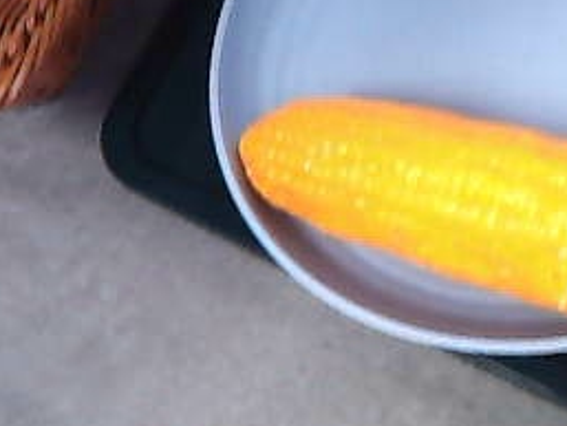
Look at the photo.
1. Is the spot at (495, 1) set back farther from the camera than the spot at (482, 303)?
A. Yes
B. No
A.
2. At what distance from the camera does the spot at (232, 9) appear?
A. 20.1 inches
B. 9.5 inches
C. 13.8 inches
C.
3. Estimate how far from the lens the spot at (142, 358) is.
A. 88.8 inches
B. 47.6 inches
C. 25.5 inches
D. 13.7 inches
D.
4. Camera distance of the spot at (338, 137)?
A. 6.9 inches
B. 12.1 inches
B.
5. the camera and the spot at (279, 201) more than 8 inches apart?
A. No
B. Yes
B.
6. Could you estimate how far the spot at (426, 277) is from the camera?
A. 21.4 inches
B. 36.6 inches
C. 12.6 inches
C.
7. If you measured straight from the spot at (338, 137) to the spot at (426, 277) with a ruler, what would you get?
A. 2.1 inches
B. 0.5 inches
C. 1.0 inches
A.
